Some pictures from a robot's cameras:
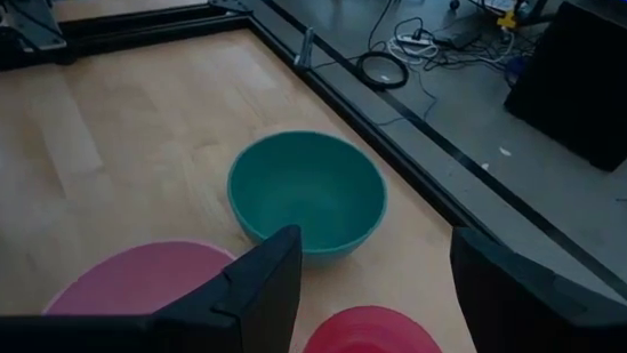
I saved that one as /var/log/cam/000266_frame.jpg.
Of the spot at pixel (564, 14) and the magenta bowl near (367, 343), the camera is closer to the magenta bowl near (367, 343).
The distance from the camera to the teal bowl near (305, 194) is 42 centimetres.
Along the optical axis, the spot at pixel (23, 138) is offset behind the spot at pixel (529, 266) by 38 centimetres.
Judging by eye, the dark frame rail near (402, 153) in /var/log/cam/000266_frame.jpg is 49 centimetres from the camera.
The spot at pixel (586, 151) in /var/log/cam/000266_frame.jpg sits 177 centimetres from the camera.
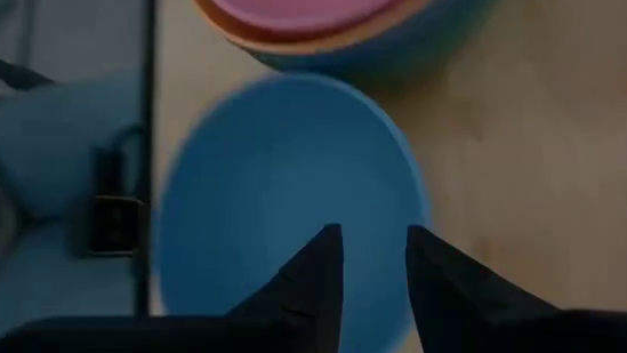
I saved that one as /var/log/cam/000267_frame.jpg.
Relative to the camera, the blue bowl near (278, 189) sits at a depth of 23 centimetres.
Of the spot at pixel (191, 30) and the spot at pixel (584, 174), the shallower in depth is the spot at pixel (584, 174).
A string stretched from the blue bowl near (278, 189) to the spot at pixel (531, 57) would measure 16 centimetres.
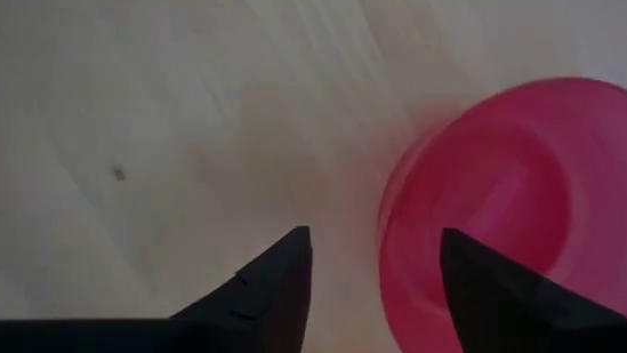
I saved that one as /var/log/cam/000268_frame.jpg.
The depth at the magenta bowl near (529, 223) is 17 centimetres.
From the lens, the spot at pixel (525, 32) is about 15 centimetres away.
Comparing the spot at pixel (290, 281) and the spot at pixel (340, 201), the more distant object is the spot at pixel (340, 201).
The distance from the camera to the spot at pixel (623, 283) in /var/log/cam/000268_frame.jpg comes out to 14 centimetres.
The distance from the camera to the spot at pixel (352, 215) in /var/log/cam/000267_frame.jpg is 22 centimetres.
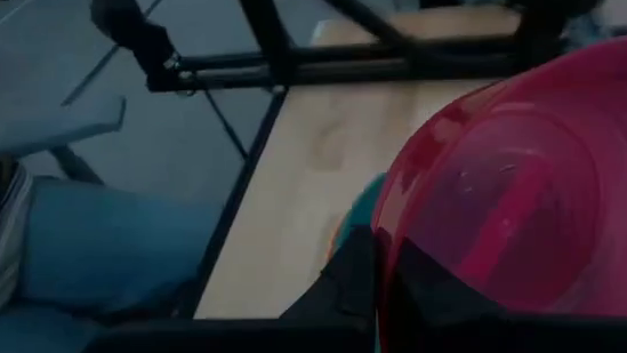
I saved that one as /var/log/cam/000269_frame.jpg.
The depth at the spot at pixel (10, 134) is 75 centimetres.
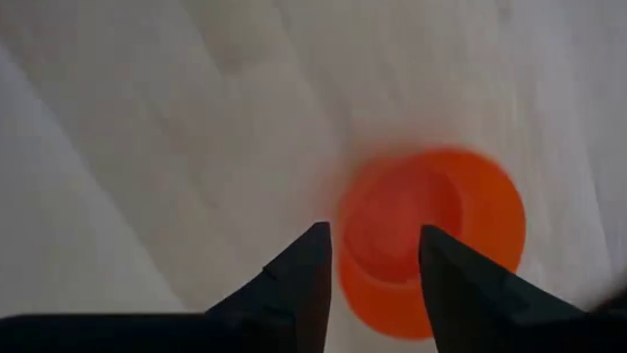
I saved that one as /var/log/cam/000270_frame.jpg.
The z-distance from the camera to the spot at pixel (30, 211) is 21 centimetres.
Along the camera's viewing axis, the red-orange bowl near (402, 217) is 25 centimetres out.
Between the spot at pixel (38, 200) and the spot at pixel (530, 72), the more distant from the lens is the spot at pixel (530, 72).
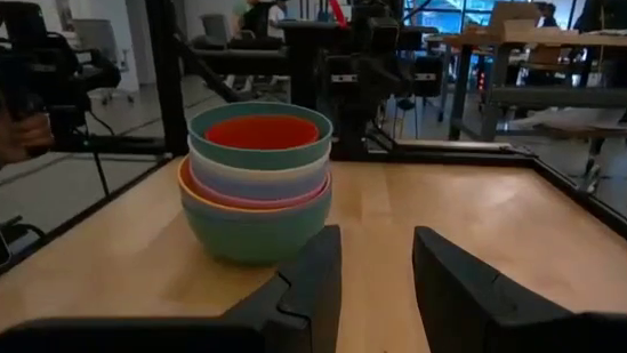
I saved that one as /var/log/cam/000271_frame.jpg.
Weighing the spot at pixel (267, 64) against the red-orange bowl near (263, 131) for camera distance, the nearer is the red-orange bowl near (263, 131).
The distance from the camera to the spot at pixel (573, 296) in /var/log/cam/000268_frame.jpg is 6 centimetres.
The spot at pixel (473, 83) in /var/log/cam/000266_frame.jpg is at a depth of 214 centimetres.
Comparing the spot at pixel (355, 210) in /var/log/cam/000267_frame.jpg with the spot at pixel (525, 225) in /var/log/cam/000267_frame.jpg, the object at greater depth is the spot at pixel (355, 210) in /var/log/cam/000267_frame.jpg.
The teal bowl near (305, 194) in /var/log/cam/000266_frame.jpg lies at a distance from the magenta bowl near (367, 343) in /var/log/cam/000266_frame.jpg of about 17 centimetres.
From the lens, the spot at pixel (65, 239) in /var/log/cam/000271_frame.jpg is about 47 centimetres away.
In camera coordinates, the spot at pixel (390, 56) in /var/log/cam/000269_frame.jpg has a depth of 56 centimetres.
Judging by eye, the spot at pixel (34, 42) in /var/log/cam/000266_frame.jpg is 54 centimetres from the camera.
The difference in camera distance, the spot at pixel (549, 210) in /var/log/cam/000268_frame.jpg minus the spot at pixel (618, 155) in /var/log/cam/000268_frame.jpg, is 3 centimetres.
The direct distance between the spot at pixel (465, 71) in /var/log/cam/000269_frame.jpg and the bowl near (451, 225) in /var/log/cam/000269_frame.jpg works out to 44 centimetres.
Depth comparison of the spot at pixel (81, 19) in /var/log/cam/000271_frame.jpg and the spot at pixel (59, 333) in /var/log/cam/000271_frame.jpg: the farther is the spot at pixel (81, 19) in /var/log/cam/000271_frame.jpg.
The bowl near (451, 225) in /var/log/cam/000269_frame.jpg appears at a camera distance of 13 centimetres.
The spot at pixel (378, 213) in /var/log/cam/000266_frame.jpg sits 35 centimetres from the camera.
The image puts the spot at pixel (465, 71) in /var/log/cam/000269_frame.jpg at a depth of 50 centimetres.
